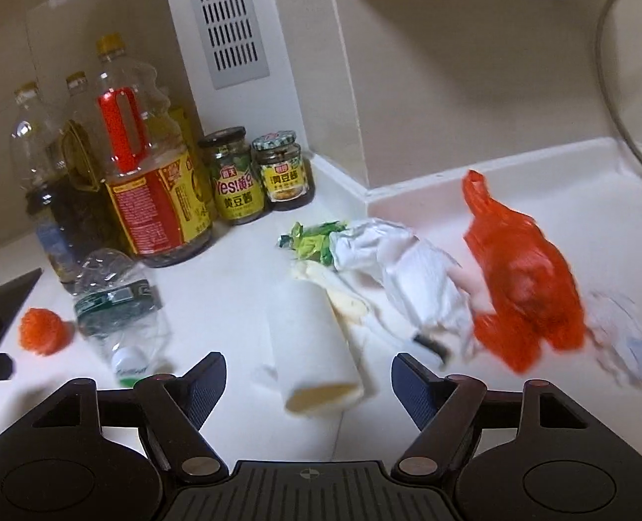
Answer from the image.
Determine whether the spot at pixel [287, 334] or the spot at pixel [64, 444] is closer to the camera. Tell me briefly.
=> Closer: the spot at pixel [64, 444]
Tell which is farther away: the spot at pixel [225, 408] or the spot at pixel [2, 220]. Tell me briefly.
=> the spot at pixel [2, 220]
Check the photo: how much farther is the spot at pixel [131, 240] than the spot at pixel [415, 308]? Give it in centimeters. Tell me briefly.
=> 16.9 centimeters, approximately.
In this picture, how far from the camera is the spot at pixel [100, 196]? Give it in centimeters. Tell me briefly.
=> Somewhere near 40.4 centimeters.
What's the straight distance from the spot at pixel [131, 240] over to the spot at pixel [64, 444]? Give it in centimeters. Answer in a sentence.
=> It comes to 41.4 centimeters.
